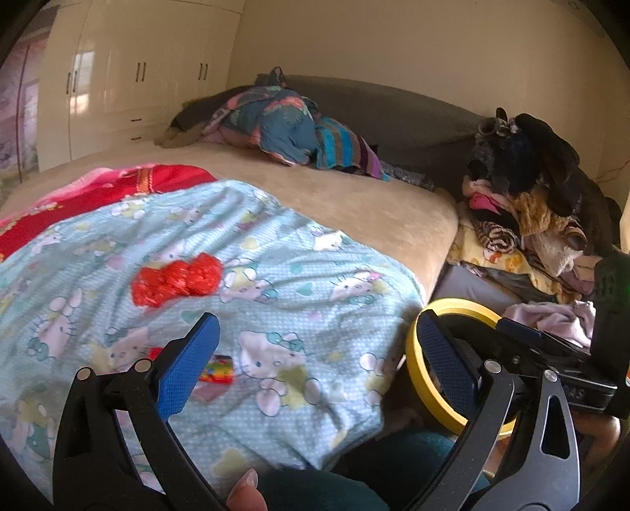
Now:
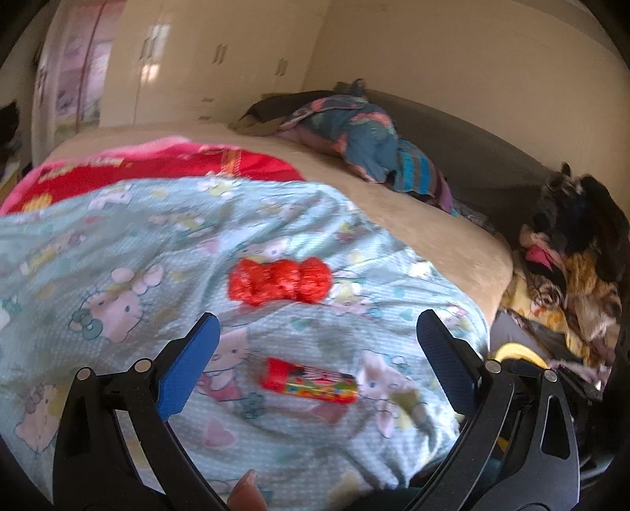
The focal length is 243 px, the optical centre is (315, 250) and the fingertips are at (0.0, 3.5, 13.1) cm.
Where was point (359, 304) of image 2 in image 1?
[254, 288]
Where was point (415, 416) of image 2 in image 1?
[310, 393]
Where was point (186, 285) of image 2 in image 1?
[98, 300]
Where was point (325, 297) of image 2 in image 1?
[218, 288]
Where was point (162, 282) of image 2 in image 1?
[82, 302]
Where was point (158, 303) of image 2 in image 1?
[80, 319]
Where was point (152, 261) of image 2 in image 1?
[74, 287]
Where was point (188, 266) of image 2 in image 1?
[99, 285]
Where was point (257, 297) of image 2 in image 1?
[155, 299]
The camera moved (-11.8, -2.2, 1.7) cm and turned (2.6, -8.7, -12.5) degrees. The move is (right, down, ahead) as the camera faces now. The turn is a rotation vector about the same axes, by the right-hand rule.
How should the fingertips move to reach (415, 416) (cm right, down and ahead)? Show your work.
Match in image 1: (310, 393)
Lens distortion: too large to triangulate
Estimated depth ≈ 20.3 cm
Right of the camera ≈ 11.1 cm
Down from the camera ≈ 18.3 cm
Offset = (right, down, depth) - fingertips = (11.1, 18.3, 20.3) - (0.0, 3.5, 13.1) = (11.1, 14.8, 7.2) cm
Between the fingers? no
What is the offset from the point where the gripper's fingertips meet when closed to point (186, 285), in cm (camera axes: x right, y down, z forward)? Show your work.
Match in image 1: (98, 300)
Lens distortion: too large to triangulate
Estimated depth ≈ 24.0 cm
Right of the camera ≈ -14.2 cm
Down from the camera ≈ 3.9 cm
Offset = (right, down, depth) - fingertips = (-14.2, 3.9, 24.0) - (0.0, 3.5, 13.1) = (-14.2, 0.4, 10.9) cm
Between the fingers? no
